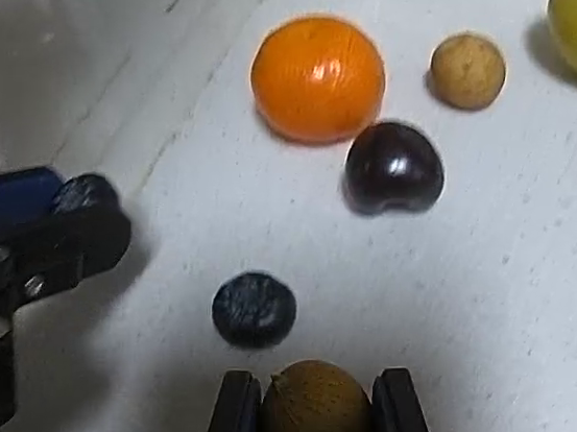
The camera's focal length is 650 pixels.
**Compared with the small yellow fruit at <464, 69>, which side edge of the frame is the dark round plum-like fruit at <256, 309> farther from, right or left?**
right

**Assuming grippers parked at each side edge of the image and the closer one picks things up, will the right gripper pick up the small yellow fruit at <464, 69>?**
yes

